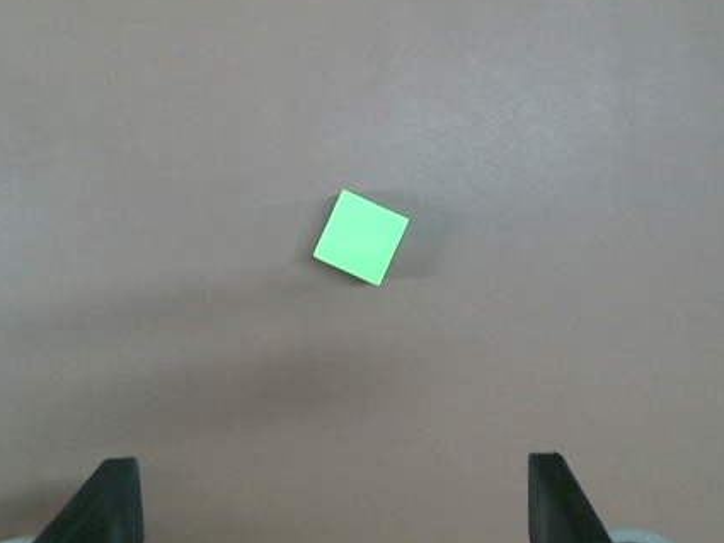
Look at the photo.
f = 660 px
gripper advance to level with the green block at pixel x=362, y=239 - 37.9 cm
